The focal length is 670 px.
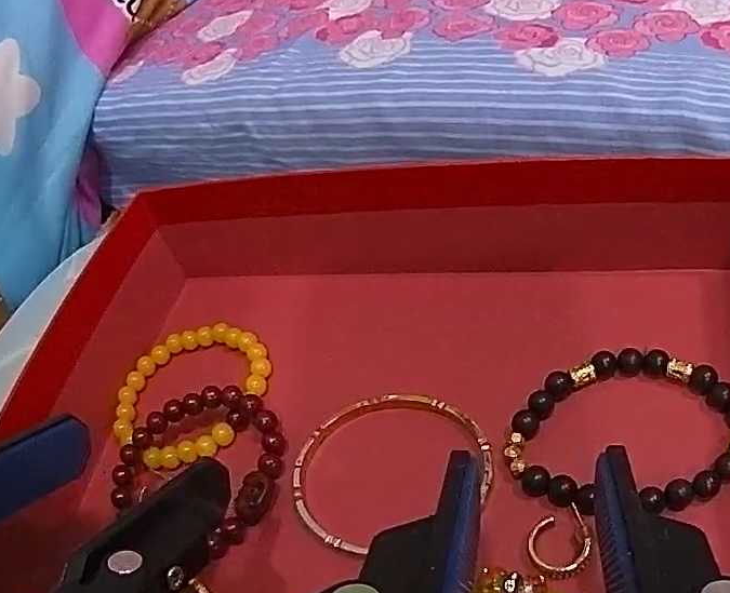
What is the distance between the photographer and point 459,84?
27.0 cm

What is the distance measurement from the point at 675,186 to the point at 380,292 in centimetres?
11.1

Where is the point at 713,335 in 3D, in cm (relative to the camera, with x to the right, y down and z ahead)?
(10.8, 1.2, 18.9)

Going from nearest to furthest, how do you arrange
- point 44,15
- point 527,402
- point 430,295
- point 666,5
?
point 527,402 → point 430,295 → point 666,5 → point 44,15

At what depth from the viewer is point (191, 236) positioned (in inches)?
10.57

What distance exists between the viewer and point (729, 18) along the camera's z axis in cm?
25.9

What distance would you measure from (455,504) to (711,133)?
0.595 ft

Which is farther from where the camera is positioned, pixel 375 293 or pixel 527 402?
pixel 375 293

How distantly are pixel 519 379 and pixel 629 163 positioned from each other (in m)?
0.075

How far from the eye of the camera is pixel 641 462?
0.170 metres

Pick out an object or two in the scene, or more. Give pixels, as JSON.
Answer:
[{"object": "black bead bracelet", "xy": [635, 431]}, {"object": "small hooped ring", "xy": [561, 547]}]

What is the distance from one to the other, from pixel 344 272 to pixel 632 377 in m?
0.116

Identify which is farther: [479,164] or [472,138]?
[472,138]

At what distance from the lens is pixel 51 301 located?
32.5cm

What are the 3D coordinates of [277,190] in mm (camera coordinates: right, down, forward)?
(-32, -37, 239)

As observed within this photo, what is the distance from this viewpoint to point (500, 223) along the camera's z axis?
0.720 feet

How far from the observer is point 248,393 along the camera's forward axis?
0.227 m

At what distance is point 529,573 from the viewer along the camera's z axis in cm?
16.1
